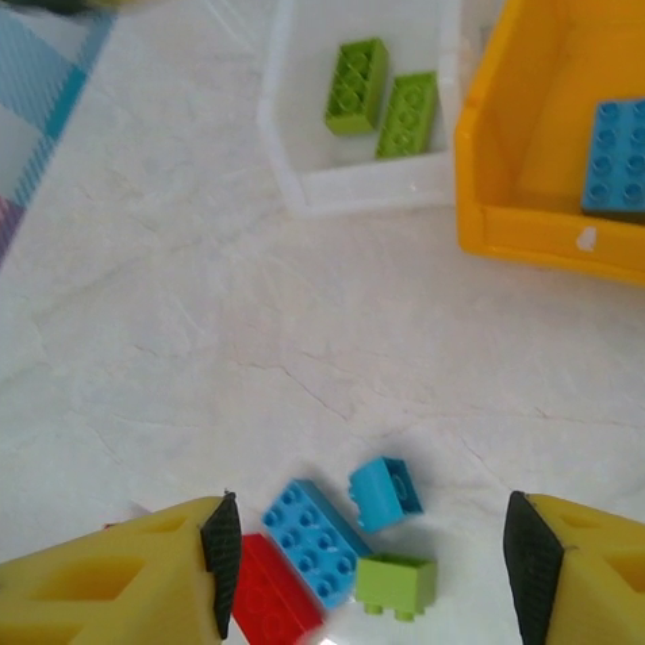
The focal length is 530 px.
A straight line from the red brick near <275, 592> to the small cyan brick near <387, 490> would be 3 inches long.
As the crow flies, the small lime brick near <396, 584> to the blue brick near <315, 536> is 2 inches.
The small lime brick near <396, 584> sits 10 inches from the camera.
